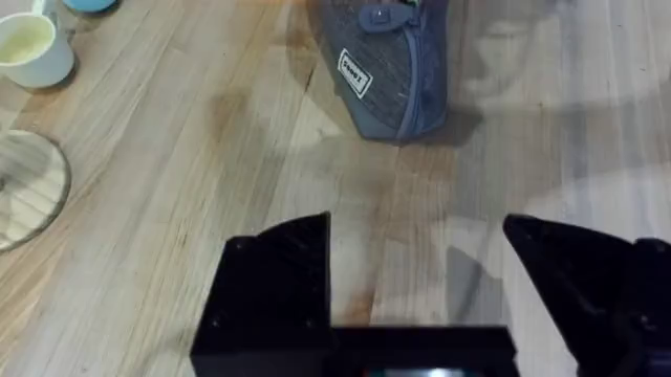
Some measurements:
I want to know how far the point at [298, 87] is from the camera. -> About 0.344 m
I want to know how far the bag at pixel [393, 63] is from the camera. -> About 0.271 m
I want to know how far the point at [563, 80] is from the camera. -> About 0.359 m
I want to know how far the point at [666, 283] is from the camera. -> About 0.141 m
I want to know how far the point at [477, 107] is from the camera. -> About 0.343 m
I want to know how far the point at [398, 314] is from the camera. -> About 0.271 m
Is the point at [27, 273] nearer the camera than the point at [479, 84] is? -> Yes
